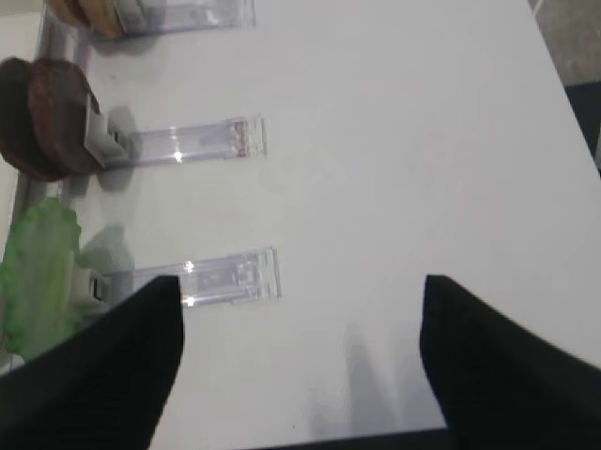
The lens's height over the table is 0.342 m.
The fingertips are 0.220 m off the table.
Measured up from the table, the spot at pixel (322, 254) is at 0.000 m.
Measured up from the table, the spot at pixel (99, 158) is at 0.018 m.
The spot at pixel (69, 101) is 0.069 m above the table.
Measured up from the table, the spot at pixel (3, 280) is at 0.113 m.
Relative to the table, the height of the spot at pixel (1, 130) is 0.083 m.
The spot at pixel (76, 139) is 0.054 m above the table.
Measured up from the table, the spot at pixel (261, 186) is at 0.000 m.
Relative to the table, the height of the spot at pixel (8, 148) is 0.073 m.
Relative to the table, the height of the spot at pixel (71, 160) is 0.054 m.
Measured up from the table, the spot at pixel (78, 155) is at 0.048 m.
